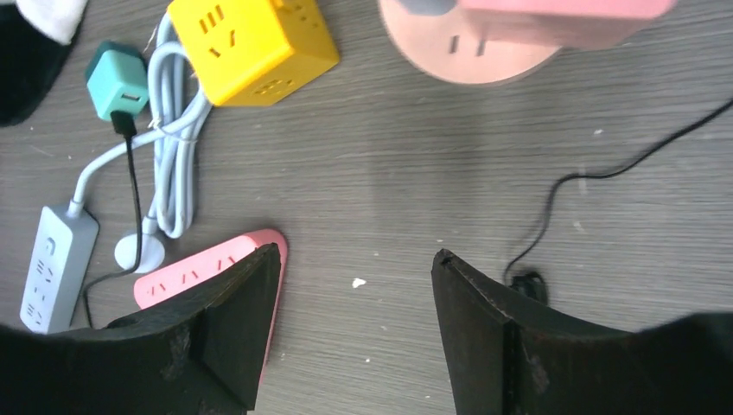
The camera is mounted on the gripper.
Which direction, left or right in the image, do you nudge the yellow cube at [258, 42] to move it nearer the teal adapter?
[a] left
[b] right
[a]
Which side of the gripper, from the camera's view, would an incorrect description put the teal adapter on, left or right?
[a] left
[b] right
[b]
